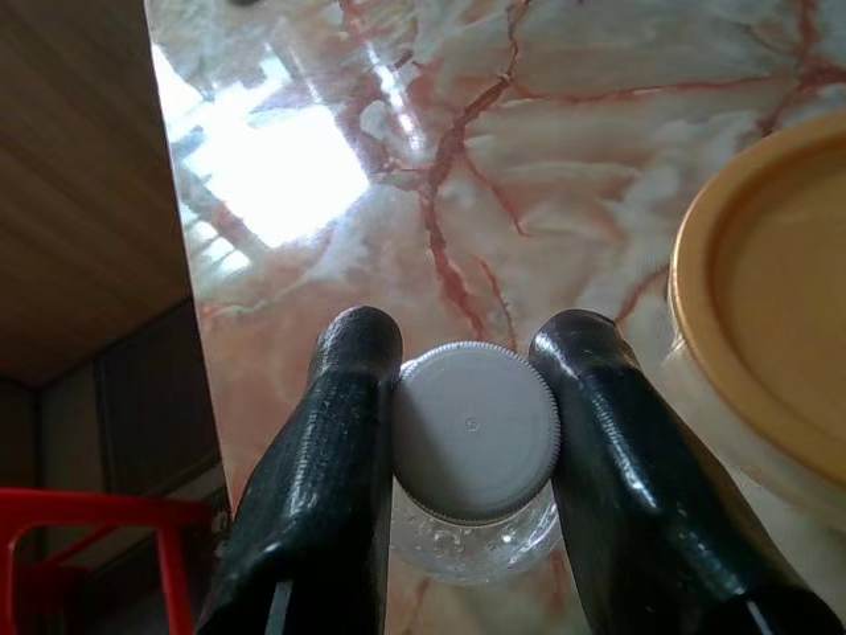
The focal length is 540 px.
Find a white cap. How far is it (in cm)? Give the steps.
Location: (477, 435)
Edge pixels: (476, 343), (476, 523)
Apparent span = 523 − 343 = 180 px
Physical span ≈ 2.8 cm
Distance = focal length × physical span / apparent span = 540 × 2.8 / 180 = 8.4 cm
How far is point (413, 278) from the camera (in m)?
0.257
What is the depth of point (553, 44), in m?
0.312
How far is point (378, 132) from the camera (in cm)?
32.0
